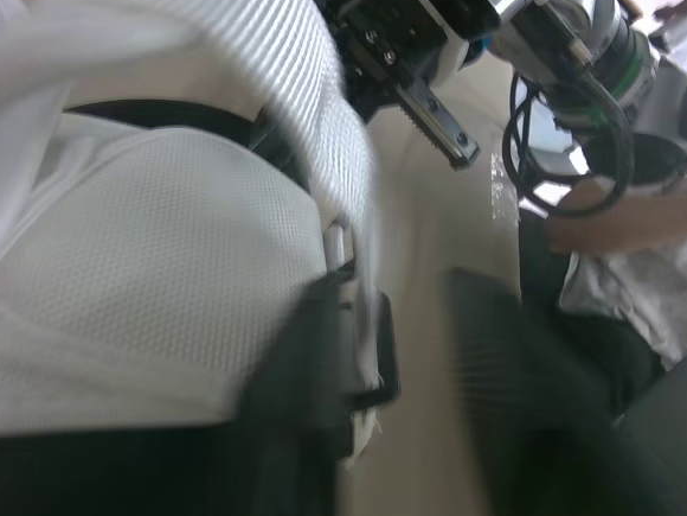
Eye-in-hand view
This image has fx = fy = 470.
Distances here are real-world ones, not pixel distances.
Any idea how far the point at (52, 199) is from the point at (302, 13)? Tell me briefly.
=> About 66 millimetres.
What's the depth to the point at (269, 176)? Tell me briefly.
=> About 144 millimetres.
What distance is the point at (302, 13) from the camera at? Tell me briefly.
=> Depth: 88 millimetres.
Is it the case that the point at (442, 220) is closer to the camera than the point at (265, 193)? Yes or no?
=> no
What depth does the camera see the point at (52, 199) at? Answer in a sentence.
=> That's 102 millimetres.
